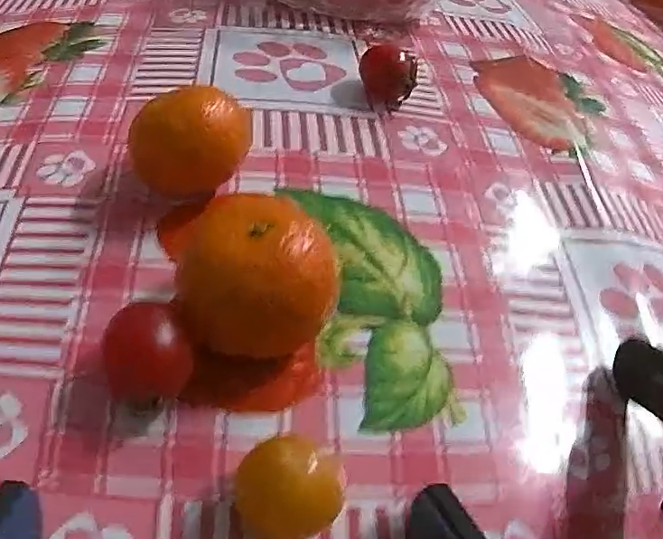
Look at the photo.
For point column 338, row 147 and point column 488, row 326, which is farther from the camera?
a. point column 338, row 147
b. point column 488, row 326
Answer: a
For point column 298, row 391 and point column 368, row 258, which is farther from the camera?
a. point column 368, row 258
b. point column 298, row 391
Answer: a
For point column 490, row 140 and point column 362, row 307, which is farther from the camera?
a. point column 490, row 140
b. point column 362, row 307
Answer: a
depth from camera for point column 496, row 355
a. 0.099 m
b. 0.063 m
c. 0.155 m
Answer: c
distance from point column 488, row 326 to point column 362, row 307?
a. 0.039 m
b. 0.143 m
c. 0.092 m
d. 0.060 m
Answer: a
